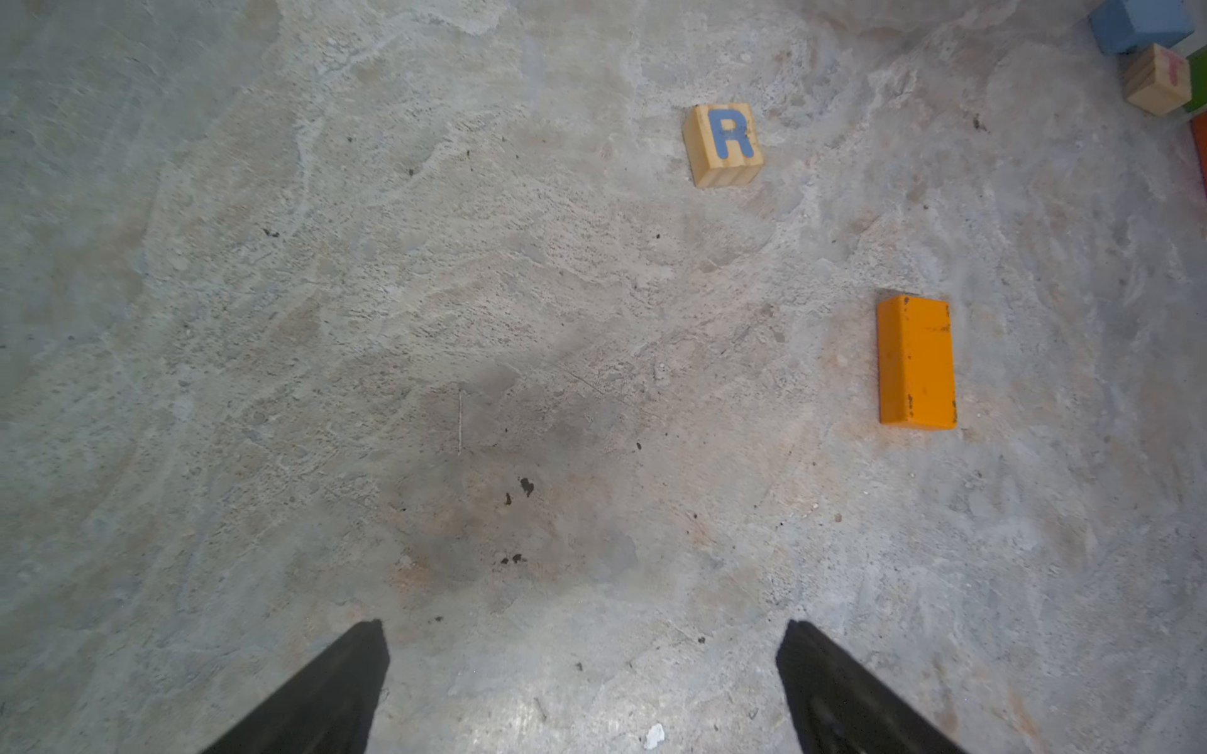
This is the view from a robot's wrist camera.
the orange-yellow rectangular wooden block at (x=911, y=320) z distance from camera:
20 centimetres
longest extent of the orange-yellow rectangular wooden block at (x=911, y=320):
6 centimetres
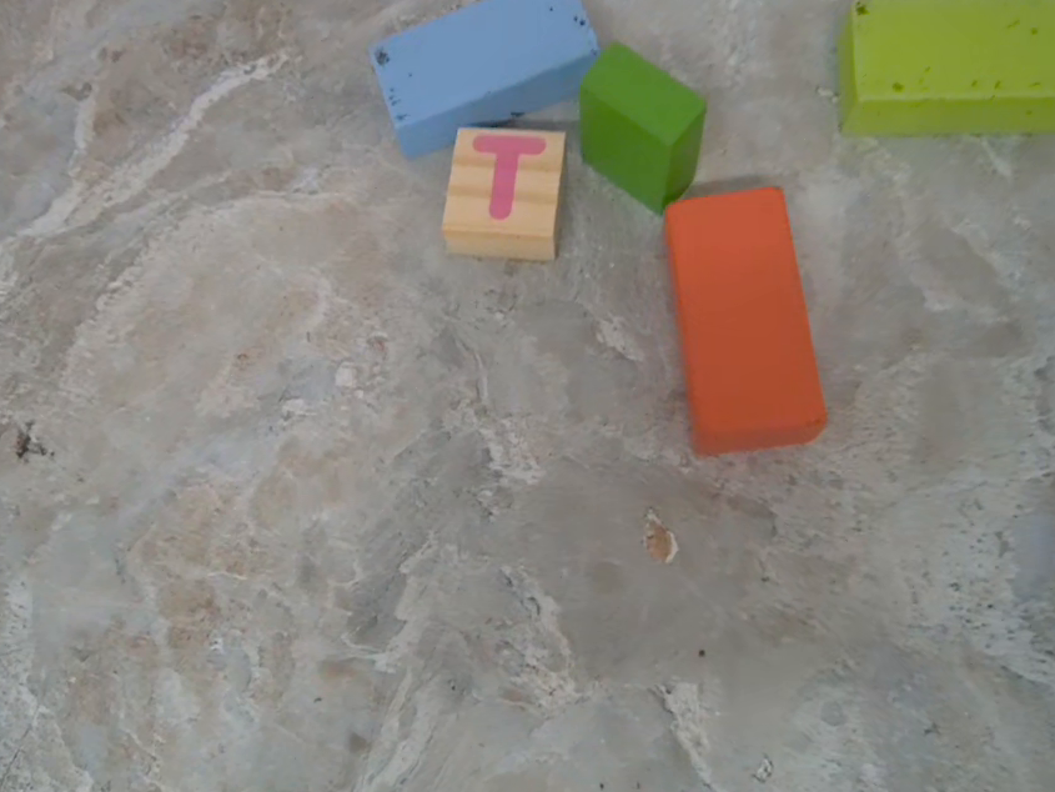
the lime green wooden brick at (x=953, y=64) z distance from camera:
22 centimetres
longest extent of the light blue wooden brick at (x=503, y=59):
6 centimetres
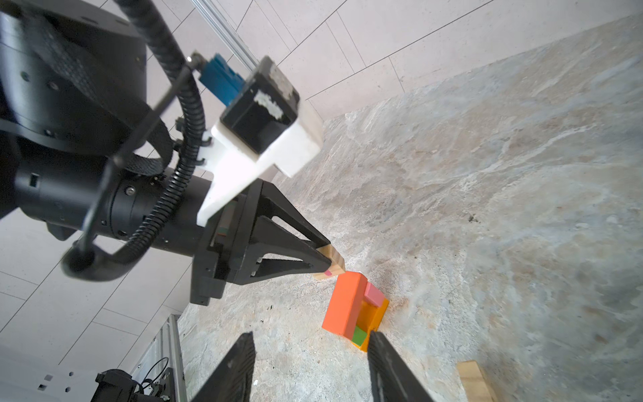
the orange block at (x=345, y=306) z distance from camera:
22 centimetres
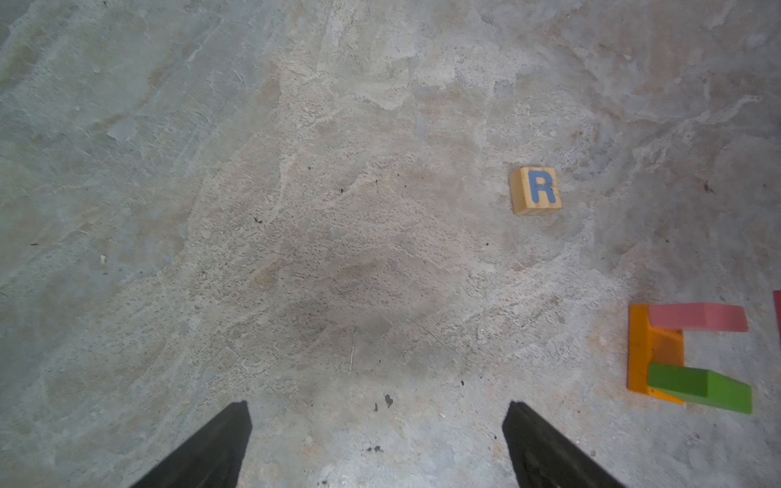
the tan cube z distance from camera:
20 centimetres
